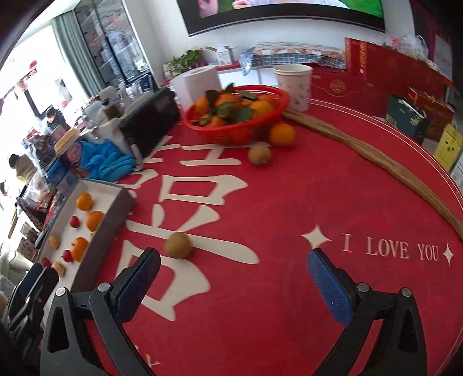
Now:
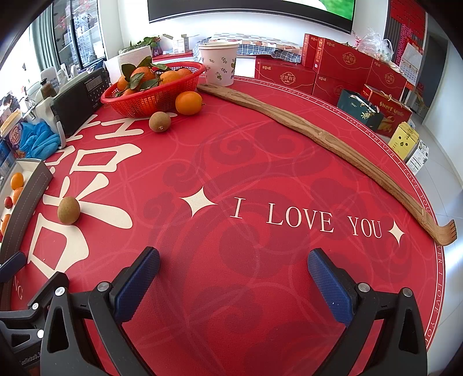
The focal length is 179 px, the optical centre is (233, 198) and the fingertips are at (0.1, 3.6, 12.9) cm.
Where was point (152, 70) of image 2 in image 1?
[238, 98]
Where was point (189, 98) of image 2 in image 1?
[286, 130]
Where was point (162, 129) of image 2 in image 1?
[265, 163]
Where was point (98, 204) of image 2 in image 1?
[213, 238]
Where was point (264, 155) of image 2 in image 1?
[360, 191]
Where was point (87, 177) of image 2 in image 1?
[187, 207]
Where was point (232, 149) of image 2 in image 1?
[333, 186]
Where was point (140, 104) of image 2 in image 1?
[235, 134]
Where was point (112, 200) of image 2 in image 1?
[229, 235]
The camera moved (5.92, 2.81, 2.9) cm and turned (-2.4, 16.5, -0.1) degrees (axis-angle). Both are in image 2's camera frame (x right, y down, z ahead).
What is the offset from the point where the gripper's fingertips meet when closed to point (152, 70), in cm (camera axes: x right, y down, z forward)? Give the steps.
Same point in image 1: (238, 98)
Lens distortion: too large to triangulate
Depth ≈ 18.6 cm
Right of the camera ≈ -11.5 cm
Down from the camera ≈ -18.0 cm
Offset = (right, down, depth) - fingertips = (-11.5, -18.0, 18.6) - (0.1, 3.6, 12.9) = (-11.6, -21.6, 5.7) cm
If I closed now, would that point be between the fingertips? no
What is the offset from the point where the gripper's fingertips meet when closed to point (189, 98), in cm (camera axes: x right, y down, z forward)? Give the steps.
Same point in image 1: (286, 130)
Lens distortion: too large to triangulate
Depth ≈ 19.3 cm
Right of the camera ≈ -5.4 cm
Down from the camera ≈ -12.4 cm
Offset = (right, down, depth) - fingertips = (-5.4, -12.4, 19.3) - (0.1, 3.6, 12.9) = (-5.5, -16.0, 6.4) cm
If I closed now, would that point be between the fingertips? no
